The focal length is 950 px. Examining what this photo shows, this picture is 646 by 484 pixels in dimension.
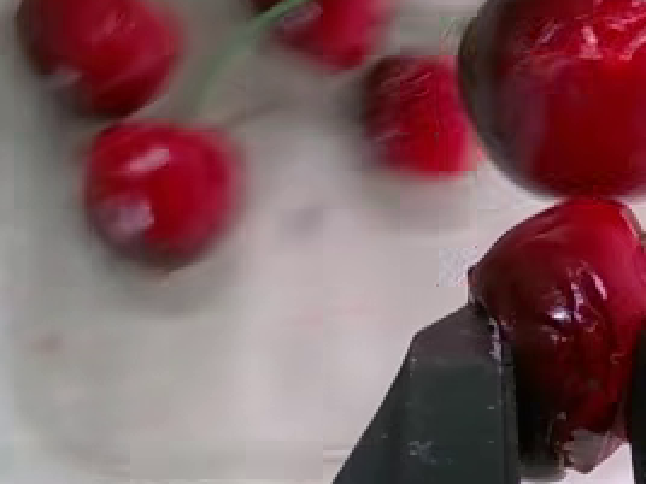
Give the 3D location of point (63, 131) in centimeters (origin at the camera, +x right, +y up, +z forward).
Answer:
(-5.1, 2.2, 20.2)

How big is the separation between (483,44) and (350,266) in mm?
119

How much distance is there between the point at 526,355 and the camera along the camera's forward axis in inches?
3.48

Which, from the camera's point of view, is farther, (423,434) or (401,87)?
(401,87)

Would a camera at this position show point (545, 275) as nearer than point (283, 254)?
Yes

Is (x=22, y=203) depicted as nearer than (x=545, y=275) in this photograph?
No

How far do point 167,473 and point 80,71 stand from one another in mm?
83

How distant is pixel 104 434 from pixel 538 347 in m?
0.134

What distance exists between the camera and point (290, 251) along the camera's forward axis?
8.24 inches

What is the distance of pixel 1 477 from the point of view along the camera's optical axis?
197mm

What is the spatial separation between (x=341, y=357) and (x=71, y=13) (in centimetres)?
8.8

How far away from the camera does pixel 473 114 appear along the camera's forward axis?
3.92 inches

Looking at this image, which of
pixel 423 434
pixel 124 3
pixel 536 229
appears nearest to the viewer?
pixel 423 434

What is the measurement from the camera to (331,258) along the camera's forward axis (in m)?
0.211

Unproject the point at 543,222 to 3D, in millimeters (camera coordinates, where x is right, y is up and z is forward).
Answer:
(22, 2, 92)

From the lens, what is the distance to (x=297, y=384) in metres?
0.209

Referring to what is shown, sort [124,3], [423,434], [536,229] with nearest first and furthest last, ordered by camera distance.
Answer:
[423,434], [536,229], [124,3]

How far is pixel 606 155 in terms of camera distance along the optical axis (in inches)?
3.56

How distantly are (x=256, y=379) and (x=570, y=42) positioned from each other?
13.4 cm

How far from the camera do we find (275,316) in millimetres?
208

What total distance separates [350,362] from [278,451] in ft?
0.080

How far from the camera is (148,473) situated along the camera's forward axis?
20.3cm

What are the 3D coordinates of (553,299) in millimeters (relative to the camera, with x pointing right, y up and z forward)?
(22, -5, 87)
